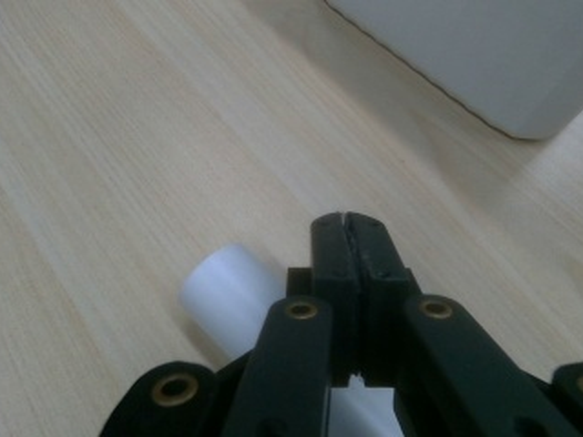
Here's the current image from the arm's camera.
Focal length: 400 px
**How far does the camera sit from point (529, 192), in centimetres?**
approximately 15.9 cm

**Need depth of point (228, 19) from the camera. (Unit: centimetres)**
approximately 19.2 cm

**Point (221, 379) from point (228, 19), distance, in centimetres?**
approximately 18.0 cm

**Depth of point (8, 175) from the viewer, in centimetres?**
approximately 14.8 cm

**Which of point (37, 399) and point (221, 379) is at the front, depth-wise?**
point (221, 379)

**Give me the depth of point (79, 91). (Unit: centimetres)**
approximately 16.7 cm

